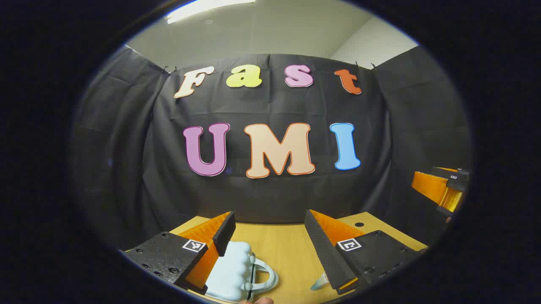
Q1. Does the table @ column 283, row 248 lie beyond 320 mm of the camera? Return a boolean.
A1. True

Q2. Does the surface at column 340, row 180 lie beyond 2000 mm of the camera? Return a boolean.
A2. False

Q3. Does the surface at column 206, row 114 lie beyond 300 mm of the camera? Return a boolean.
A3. True

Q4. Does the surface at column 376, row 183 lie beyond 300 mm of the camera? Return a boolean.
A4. True

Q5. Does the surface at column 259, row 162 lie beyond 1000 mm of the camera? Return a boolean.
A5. False

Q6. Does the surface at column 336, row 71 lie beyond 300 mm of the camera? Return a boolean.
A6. True

